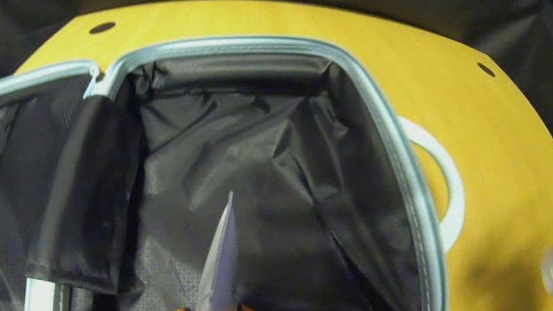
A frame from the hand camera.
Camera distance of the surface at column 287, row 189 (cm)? Roughly 23.3 centimeters
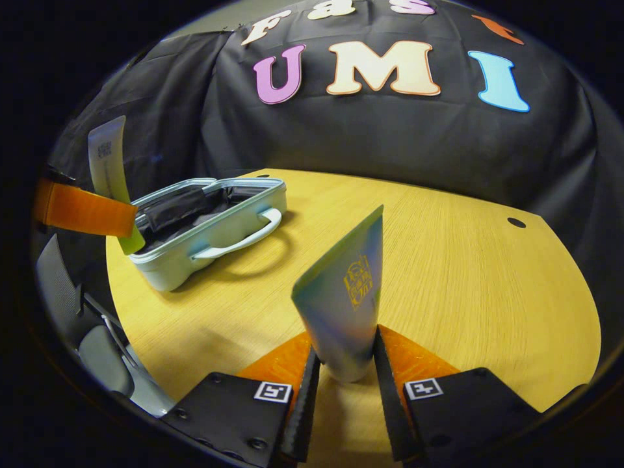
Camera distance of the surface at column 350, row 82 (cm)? Roughly 51.1 centimeters
